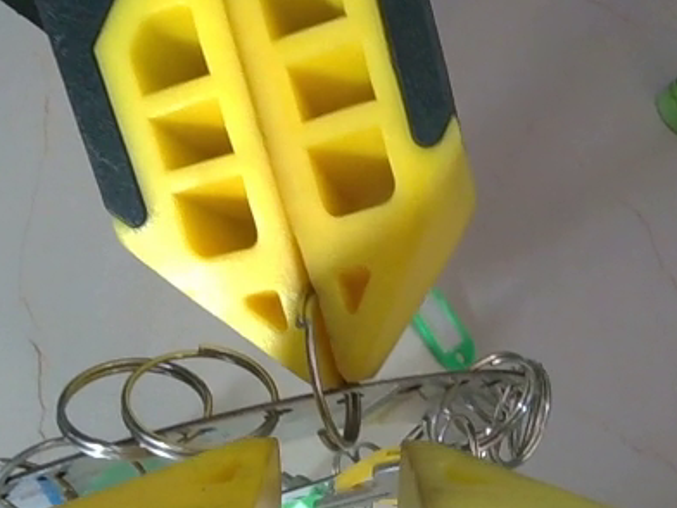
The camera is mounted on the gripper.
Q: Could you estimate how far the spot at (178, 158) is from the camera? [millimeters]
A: 96 mm
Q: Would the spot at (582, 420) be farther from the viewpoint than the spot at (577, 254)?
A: no
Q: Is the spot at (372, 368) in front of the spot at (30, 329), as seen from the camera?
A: yes
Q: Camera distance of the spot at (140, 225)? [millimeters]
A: 96 mm
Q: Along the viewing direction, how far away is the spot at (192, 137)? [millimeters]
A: 97 mm
